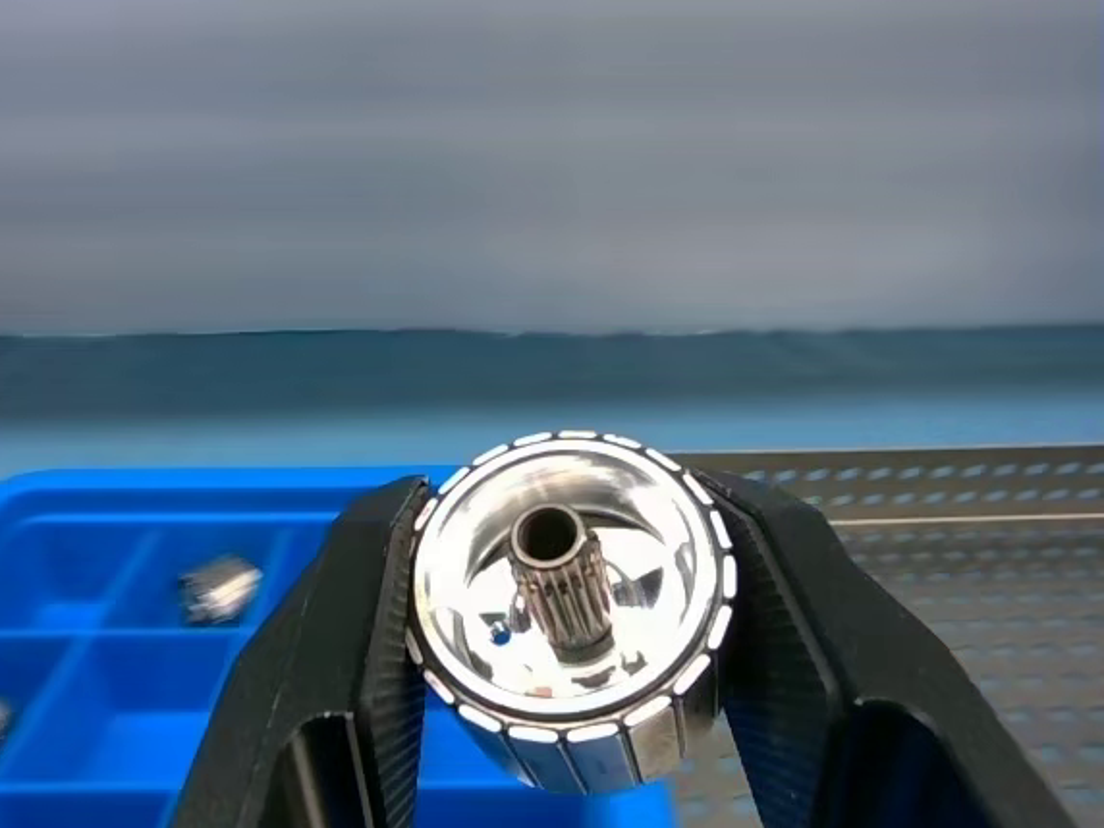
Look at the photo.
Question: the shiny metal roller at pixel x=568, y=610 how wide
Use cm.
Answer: 3.2

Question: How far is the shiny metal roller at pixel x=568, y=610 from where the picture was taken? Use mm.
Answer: 77

